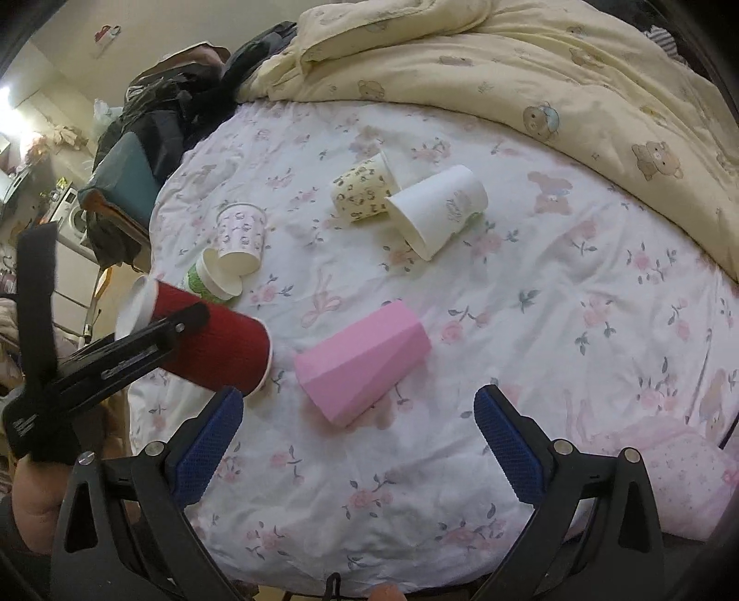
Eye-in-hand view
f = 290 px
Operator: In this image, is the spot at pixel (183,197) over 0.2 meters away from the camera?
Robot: Yes.
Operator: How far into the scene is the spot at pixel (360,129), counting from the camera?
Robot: Approx. 0.39 meters.
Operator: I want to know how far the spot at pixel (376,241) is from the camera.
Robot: Approx. 0.30 meters.
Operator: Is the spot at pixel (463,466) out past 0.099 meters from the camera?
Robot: Yes.
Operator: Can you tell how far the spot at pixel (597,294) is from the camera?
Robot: Approx. 0.18 meters.
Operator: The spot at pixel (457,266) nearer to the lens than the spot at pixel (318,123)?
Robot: Yes.
